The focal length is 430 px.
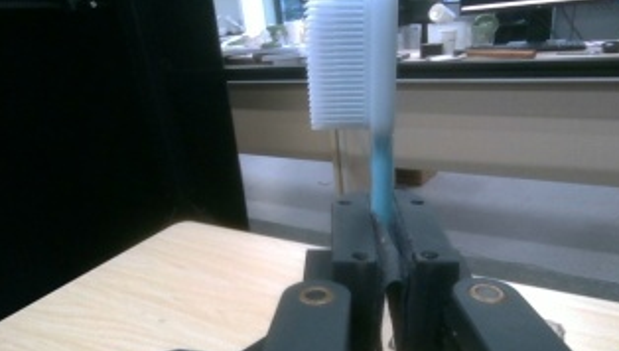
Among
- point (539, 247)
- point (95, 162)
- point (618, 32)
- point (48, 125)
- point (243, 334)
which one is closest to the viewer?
point (243, 334)

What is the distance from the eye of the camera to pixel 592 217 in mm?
1816

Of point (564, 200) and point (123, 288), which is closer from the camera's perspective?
point (123, 288)

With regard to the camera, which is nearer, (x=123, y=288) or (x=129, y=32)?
(x=123, y=288)

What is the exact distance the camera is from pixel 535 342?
0.184 ft

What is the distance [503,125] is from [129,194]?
130.3 centimetres

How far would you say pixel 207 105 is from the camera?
4.739 feet

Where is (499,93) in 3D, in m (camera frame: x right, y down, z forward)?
(0.639, -0.274, 1.408)

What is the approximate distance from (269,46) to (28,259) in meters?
1.266

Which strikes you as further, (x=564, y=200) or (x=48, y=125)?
(x=564, y=200)

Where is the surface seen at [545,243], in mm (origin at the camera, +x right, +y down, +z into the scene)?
(966, 279, 1677)

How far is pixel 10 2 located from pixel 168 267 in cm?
97.0

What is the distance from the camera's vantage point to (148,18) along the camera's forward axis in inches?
55.20

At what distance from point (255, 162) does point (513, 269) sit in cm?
190.1

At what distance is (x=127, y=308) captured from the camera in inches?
19.90

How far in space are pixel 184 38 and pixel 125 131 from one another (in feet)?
1.191

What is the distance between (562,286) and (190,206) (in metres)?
1.370

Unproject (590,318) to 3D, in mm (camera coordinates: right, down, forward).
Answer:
(274, 139, 391)

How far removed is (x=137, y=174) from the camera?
4.985 ft

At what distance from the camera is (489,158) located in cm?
149.3

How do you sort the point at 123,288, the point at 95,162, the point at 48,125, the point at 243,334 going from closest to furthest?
the point at 243,334 → the point at 123,288 → the point at 48,125 → the point at 95,162

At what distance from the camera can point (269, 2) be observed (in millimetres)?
4693

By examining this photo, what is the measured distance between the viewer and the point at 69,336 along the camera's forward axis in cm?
47.0
